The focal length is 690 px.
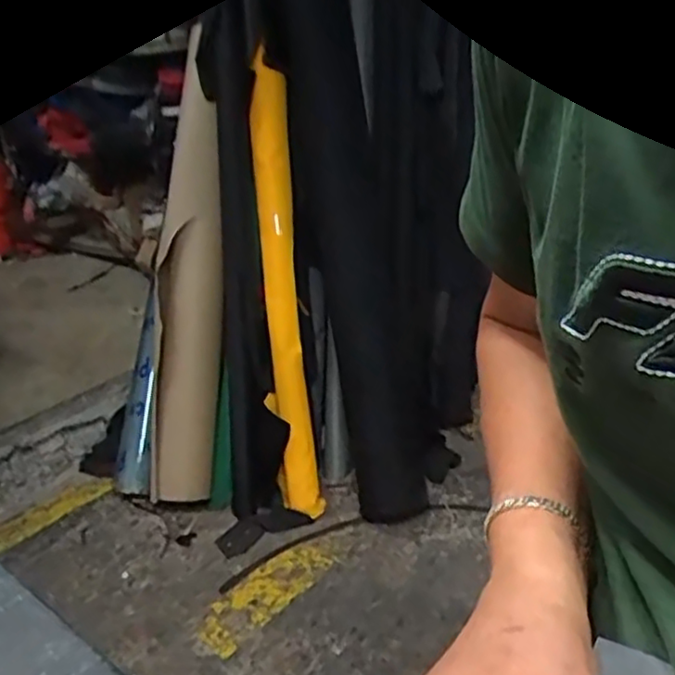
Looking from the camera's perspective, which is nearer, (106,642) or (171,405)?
(106,642)

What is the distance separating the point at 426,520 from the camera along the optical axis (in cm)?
167.5

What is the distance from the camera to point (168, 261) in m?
1.803

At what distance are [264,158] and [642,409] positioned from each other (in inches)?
66.68

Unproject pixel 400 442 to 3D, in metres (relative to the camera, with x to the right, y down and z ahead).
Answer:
(0.176, 0.296, 1.942)

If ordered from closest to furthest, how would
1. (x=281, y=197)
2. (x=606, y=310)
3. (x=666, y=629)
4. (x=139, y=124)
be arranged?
1. (x=606, y=310)
2. (x=666, y=629)
3. (x=281, y=197)
4. (x=139, y=124)

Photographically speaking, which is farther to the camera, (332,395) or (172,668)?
(332,395)

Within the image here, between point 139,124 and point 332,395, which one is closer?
point 332,395

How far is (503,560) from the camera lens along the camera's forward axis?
0.990 ft

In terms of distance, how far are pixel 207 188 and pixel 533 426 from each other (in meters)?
1.583

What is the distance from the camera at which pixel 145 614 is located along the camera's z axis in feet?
4.900

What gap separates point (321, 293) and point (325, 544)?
0.655m

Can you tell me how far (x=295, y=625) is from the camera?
1.434 metres

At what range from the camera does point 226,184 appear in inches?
72.28

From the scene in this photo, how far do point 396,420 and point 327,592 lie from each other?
57.4 centimetres

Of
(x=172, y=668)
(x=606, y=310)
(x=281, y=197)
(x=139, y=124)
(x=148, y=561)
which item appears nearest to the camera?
(x=606, y=310)

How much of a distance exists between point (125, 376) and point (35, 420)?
33.3cm

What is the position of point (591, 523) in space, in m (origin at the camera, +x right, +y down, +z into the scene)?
(0.125, 0.092, 0.340)

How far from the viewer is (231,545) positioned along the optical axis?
1.700m

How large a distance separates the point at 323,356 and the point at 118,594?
76.8 cm

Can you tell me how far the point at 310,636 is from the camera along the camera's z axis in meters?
1.398

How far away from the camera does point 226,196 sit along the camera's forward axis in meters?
1.832

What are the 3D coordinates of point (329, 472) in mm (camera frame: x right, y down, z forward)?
(-21, 358, 1832)
